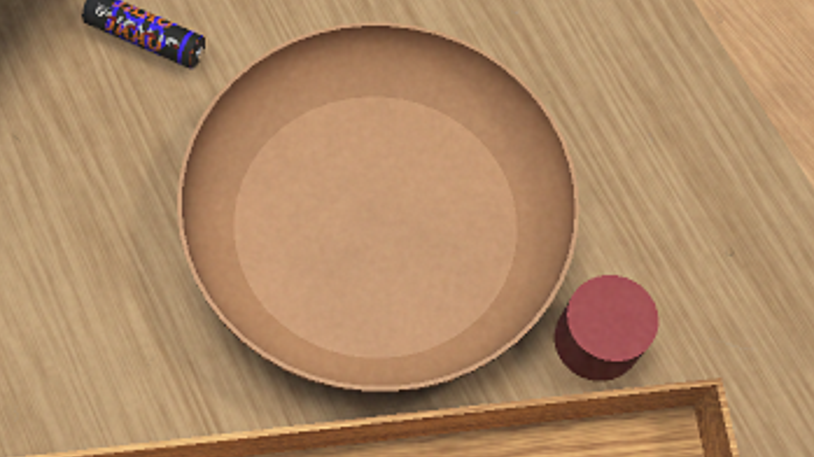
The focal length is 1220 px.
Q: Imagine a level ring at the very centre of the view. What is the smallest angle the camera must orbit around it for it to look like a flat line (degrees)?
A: 67
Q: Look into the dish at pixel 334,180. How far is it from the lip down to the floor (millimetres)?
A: 24
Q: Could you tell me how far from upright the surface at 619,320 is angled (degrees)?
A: 90
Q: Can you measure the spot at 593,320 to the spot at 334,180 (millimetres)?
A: 116
